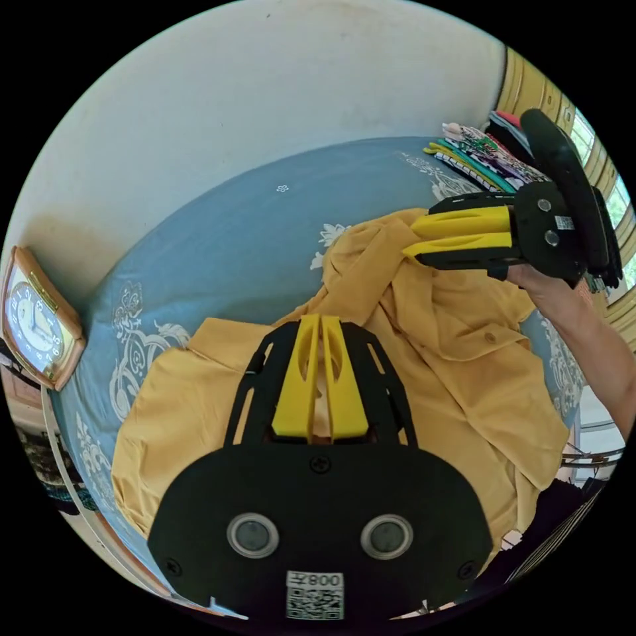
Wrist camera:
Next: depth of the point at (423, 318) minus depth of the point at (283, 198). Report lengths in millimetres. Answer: -103 millimeters
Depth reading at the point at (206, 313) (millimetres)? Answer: 253 millimeters
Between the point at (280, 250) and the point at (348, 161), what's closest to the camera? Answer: The point at (280, 250)
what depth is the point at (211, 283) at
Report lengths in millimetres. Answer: 267 millimeters
